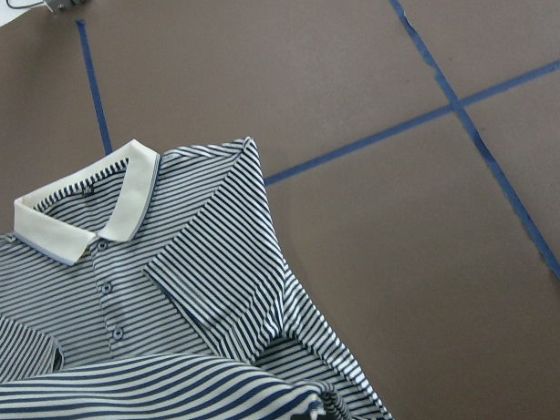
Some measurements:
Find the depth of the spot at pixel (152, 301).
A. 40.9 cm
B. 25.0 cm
A. 40.9 cm

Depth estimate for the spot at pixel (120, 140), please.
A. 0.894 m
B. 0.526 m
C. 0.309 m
B. 0.526 m

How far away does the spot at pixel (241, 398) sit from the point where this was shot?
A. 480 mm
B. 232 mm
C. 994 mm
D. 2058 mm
B. 232 mm

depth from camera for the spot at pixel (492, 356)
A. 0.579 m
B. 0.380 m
B. 0.380 m

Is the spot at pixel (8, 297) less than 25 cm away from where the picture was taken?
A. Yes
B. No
B. No

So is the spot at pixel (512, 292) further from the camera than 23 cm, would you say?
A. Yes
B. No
A. Yes

